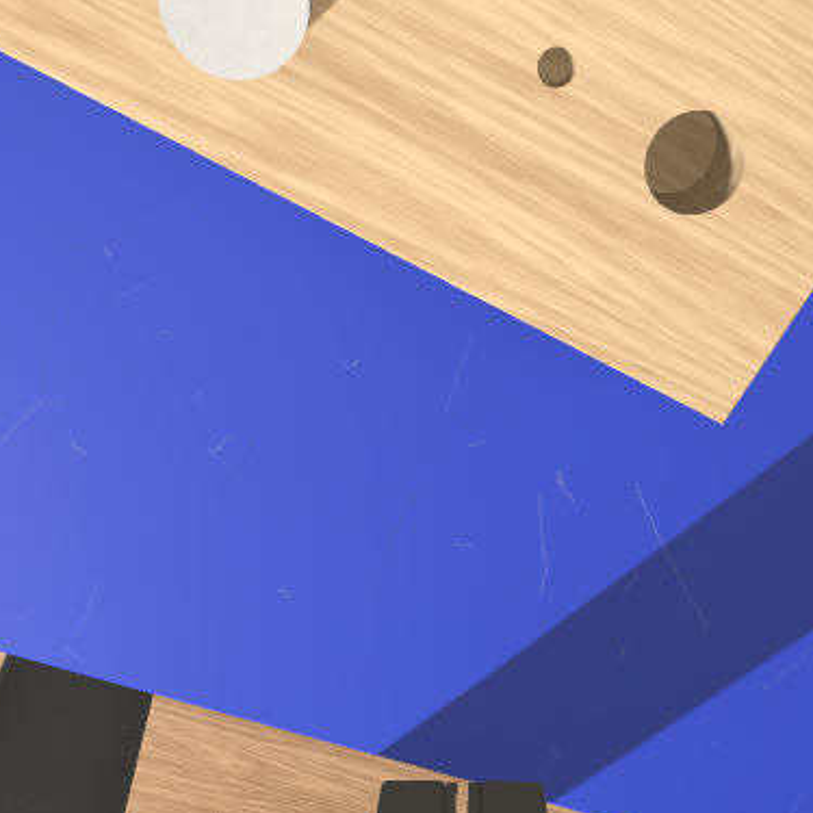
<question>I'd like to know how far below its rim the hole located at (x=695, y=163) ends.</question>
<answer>roughly 23 mm</answer>
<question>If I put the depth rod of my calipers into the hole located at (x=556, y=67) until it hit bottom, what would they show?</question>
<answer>roughly 6 mm</answer>
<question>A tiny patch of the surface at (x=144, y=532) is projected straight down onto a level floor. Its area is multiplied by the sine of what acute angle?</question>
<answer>roughly 90°</answer>
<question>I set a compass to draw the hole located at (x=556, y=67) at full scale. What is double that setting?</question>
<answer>roughly 8 mm</answer>
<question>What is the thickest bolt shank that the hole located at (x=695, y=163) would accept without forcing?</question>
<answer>roughly 23 mm</answer>
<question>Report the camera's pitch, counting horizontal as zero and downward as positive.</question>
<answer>roughly 68°</answer>
